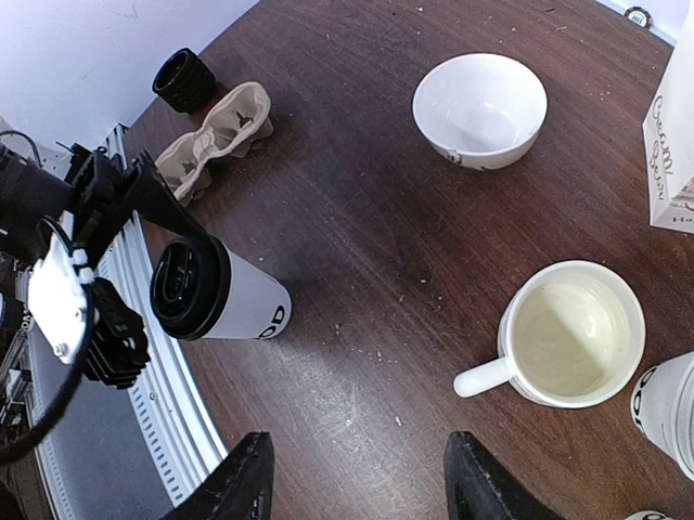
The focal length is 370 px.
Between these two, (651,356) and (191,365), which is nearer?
(651,356)

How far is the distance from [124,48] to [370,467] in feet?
2.706

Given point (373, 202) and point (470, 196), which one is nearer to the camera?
point (470, 196)

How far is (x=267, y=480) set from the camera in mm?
91

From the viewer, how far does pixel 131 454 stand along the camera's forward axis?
395 millimetres

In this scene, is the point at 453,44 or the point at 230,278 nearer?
the point at 230,278

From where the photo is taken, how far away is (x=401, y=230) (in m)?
0.344

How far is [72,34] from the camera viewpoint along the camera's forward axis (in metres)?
0.477

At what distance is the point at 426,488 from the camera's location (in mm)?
265

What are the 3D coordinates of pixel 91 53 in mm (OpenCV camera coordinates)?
(-524, -410, 531)

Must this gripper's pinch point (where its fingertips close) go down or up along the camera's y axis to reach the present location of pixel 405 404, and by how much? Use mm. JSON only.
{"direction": "down", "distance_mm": 71}

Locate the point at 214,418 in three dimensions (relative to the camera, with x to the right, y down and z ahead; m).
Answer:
(-0.154, 0.180, 0.363)

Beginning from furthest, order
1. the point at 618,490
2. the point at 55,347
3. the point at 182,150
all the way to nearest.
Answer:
the point at 182,150 → the point at 618,490 → the point at 55,347

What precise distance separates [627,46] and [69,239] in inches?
21.71

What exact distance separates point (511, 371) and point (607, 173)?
8.50 inches

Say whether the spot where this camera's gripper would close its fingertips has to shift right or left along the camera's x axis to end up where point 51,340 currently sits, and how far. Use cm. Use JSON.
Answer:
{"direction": "left", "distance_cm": 14.8}

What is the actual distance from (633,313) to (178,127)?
65.6 centimetres

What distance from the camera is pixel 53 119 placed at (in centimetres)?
57.6

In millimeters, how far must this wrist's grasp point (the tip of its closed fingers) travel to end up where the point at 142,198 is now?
179

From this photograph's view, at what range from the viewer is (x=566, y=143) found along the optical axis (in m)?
0.302

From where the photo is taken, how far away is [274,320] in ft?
1.108

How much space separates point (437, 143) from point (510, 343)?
16.7 centimetres

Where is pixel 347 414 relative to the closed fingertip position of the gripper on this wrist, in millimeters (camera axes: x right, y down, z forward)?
(-6, 87, 219)

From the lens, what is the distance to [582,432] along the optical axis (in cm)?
23.1

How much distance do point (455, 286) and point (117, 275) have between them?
0.503m

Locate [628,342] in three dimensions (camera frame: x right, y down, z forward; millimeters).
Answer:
(172, 54, 181)

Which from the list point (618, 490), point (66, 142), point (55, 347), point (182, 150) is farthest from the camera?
point (66, 142)
